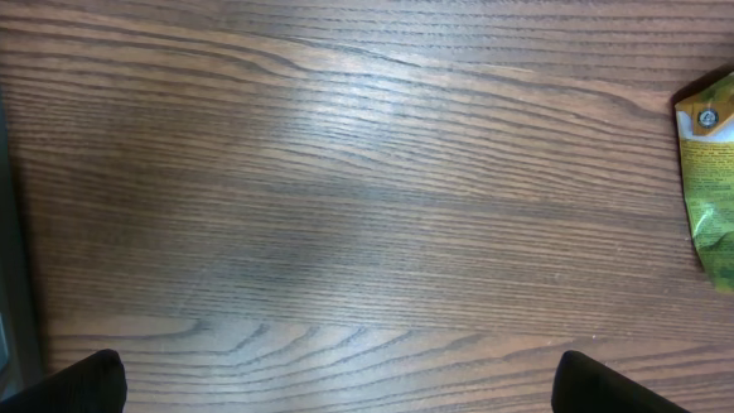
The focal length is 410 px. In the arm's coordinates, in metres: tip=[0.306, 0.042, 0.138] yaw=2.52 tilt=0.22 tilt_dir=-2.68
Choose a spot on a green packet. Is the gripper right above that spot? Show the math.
Green packet: pixel (704, 111)
Where the gripper would land: (304, 219)
Offset right in the image ≈ 0.227 m
Offset up in the image ≈ 0.064 m
Image right, in the arm's axes = (cos(yaw), sin(yaw)) = (cos(2.52), sin(2.52)) = (-0.813, 0.582)
Image up, in the arm's axes = (-sin(yaw), cos(yaw)) = (-0.582, -0.813)
Move = offset right × image right + offset up × image up = 0.227 × (-0.813, 0.582) + 0.064 × (-0.582, -0.813) = (-0.222, 0.080) m
Goal = tip + move = (0.306, 0.042) + (-0.222, 0.080) = (0.084, 0.122) m
Distance to move = √((-0.222)² + 0.080²) = 0.236 m
Lined up (within 0.02 m)? 0.236 ≥ 0.02, so no
